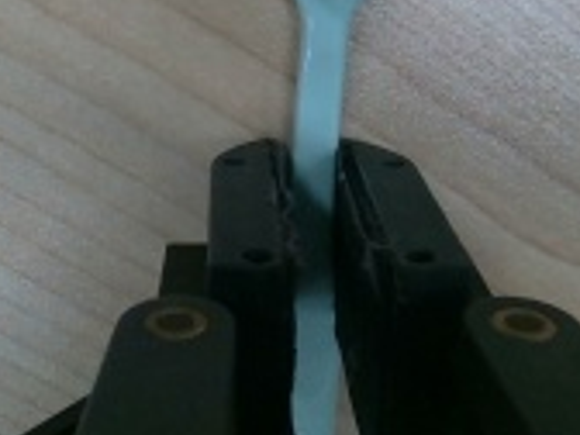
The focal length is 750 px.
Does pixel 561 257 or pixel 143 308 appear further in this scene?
pixel 561 257

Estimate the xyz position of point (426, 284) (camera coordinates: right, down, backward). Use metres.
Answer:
(0.013, 0.006, -0.073)

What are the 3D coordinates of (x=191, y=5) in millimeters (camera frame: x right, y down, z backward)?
(-13, -29, -99)

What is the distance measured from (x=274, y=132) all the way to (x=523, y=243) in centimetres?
4.2

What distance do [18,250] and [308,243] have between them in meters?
0.047

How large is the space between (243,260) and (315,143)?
0.084 feet

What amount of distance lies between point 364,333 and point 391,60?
0.133 feet

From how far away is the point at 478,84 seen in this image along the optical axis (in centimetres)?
10.5

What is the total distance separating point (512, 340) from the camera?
0.070 meters

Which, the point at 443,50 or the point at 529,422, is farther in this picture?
the point at 443,50

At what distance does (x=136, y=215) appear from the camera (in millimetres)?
109

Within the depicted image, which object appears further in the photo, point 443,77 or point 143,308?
point 443,77

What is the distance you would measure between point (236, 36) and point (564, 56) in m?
0.045

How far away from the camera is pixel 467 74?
0.104 m

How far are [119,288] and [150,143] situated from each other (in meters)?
0.023

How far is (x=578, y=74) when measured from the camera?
0.105 metres

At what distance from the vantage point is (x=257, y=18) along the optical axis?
10.0 centimetres

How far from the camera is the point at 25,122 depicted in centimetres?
10.3

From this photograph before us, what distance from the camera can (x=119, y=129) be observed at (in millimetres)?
104

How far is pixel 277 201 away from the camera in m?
0.080

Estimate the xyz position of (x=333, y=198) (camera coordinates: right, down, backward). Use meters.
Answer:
(0.005, -0.002, -0.088)
